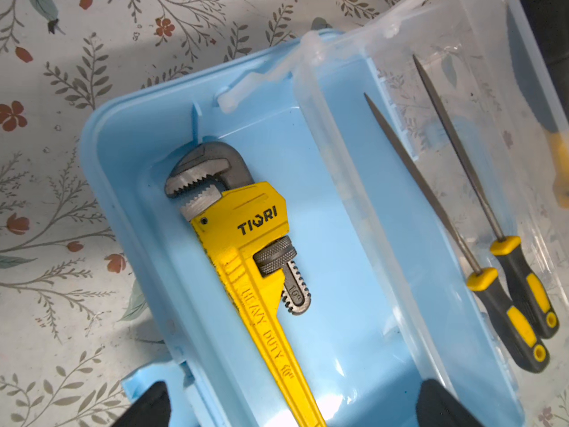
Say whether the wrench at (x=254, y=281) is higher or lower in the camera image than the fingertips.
In the camera image, the wrench at (x=254, y=281) appears higher than the fingertips.

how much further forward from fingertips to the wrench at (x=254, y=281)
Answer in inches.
4 in along the approach axis.

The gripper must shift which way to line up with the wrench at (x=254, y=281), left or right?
From what I can see, left.

